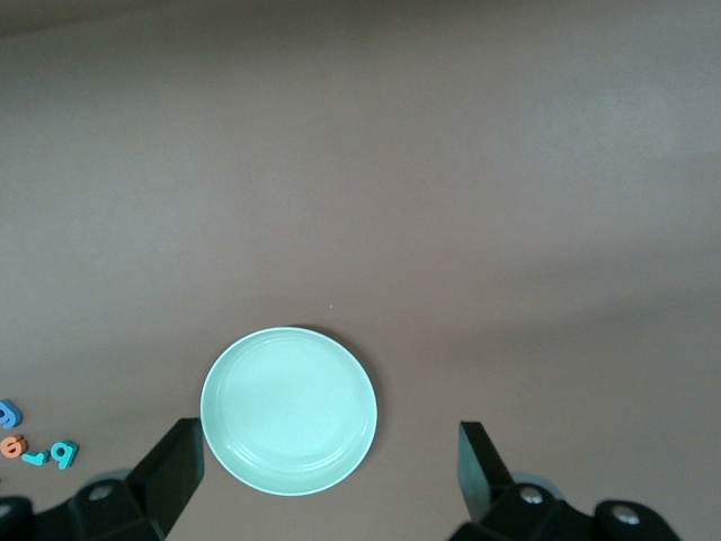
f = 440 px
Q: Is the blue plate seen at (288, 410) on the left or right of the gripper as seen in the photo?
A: left
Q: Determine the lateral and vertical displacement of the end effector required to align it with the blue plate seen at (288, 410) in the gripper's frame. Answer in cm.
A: 7.3 centimetres left; 14.2 centimetres down
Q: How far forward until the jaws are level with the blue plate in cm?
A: approx. 33.3 centimetres
